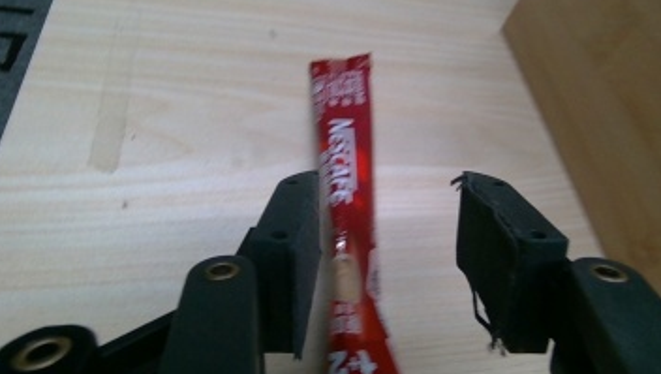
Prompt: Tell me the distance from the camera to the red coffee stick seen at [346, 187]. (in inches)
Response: 5.1

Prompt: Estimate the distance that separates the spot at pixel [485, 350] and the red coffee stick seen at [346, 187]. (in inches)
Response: 2.7

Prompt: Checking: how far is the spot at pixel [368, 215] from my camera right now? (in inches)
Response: 5.1

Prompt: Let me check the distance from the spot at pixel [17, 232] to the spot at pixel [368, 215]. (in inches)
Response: 4.1

